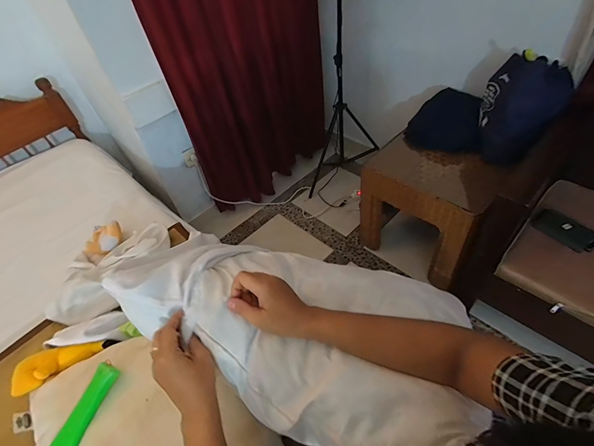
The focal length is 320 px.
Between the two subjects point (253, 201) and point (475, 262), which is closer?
point (475, 262)

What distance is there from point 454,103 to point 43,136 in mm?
1814

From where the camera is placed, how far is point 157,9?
1.115 metres

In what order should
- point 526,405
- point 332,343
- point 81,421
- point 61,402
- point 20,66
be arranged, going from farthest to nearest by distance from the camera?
point 20,66 > point 61,402 > point 81,421 > point 332,343 > point 526,405

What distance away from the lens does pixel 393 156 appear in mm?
1316

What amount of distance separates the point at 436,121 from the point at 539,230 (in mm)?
620

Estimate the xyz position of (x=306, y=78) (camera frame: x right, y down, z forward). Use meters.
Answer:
(0.051, -0.795, 1.765)

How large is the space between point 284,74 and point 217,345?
1.517 m

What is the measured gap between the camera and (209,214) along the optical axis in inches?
68.41

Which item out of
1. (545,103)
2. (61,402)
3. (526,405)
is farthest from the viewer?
(545,103)

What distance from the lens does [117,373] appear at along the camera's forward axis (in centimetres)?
57.5

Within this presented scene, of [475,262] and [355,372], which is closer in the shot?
[355,372]

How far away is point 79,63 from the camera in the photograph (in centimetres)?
122.9

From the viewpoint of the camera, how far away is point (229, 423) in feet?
1.672

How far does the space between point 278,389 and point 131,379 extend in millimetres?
313

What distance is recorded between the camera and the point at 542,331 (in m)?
0.998

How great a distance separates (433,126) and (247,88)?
86.7 centimetres

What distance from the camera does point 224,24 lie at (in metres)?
1.302

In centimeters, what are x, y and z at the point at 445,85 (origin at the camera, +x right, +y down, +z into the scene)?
(70.1, -64.9, 151.6)

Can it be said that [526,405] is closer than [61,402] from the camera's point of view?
Yes

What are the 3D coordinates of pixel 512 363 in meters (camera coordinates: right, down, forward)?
(0.227, 0.148, 0.340)

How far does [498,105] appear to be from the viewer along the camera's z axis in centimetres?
104.9

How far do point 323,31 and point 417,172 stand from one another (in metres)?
0.896
